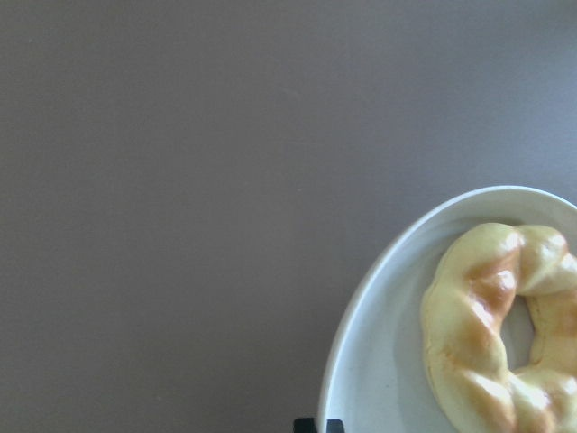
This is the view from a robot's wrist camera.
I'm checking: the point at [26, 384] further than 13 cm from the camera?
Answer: Yes.
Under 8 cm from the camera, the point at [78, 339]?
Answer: No.
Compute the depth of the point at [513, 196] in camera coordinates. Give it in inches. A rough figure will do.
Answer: 7
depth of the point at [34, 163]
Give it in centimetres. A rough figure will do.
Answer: 19
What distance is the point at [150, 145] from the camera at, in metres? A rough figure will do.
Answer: 0.20
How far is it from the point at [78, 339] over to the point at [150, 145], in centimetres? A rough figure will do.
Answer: 9
